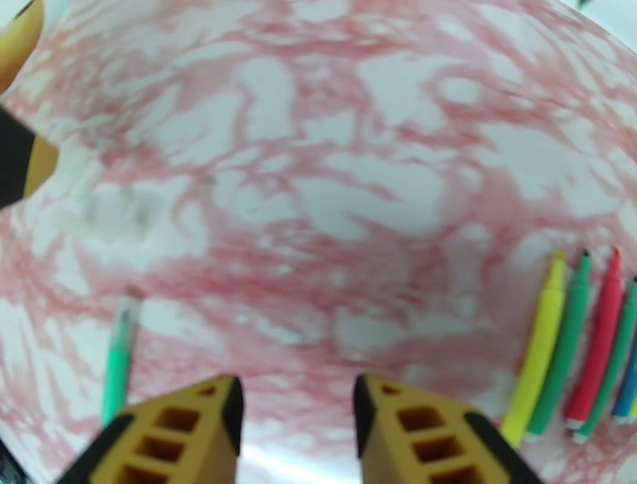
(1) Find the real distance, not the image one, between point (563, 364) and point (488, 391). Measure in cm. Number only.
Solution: 5.1
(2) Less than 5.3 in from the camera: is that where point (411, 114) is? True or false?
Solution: false
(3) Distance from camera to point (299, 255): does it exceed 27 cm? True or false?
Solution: false
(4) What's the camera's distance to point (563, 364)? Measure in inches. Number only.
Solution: 5.1
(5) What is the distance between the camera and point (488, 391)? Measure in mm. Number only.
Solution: 147
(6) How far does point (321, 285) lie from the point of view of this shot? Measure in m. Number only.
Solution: 0.178
